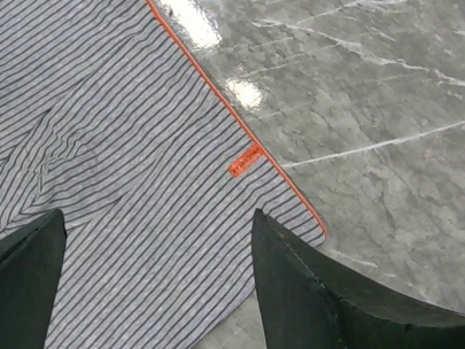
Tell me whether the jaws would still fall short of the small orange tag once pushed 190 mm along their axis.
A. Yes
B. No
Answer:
B.
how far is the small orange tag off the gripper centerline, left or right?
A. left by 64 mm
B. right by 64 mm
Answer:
B.
